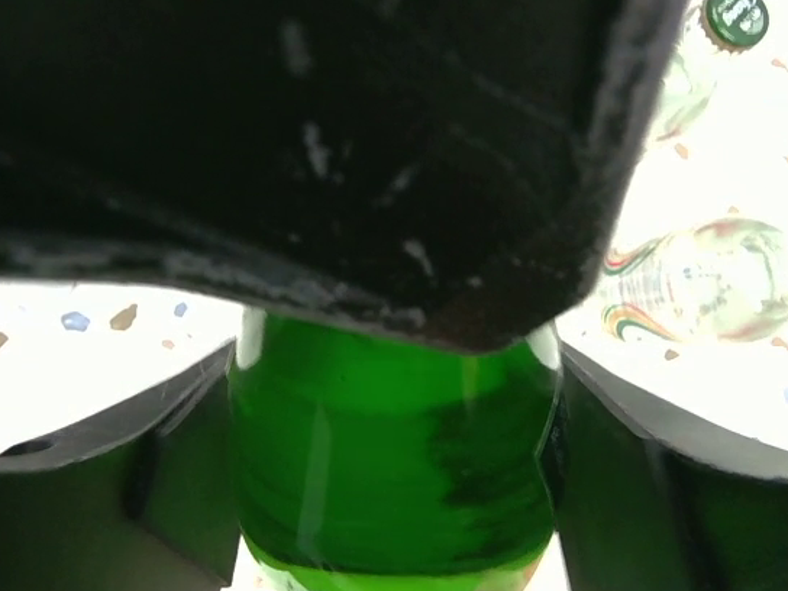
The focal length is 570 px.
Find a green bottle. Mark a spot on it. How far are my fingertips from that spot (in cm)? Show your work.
Where the fingertips would meet: pixel (398, 342), depth ≈ 14.9 cm
Green bottle: pixel (394, 493), depth ≈ 9.3 cm
Ahead = object depth − fingertip depth = 9.3 − 14.9 = -5.6 cm
Right of the fingertips ≈ 0.0 cm
Down from the fingertips ≈ 1.8 cm
Distance = √(ahead² + right² + down²) = √((-5.6)² + 0.0² + 1.8²) = 5.9 cm
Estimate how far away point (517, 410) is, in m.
0.101
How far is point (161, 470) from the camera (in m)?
0.073
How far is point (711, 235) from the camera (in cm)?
26.3
